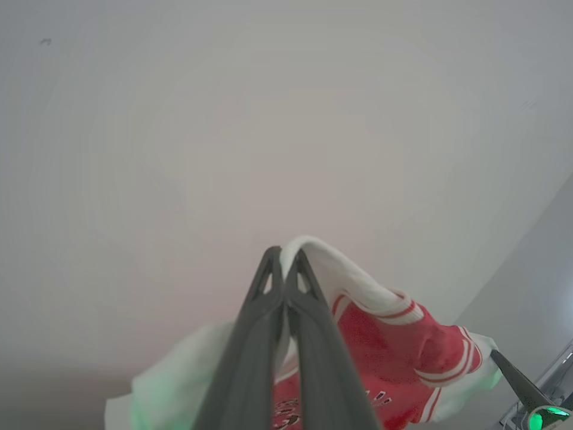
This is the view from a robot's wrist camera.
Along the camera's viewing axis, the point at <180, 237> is 12.5in out.
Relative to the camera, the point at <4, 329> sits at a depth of 11.8in.
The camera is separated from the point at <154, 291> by 13.1in.
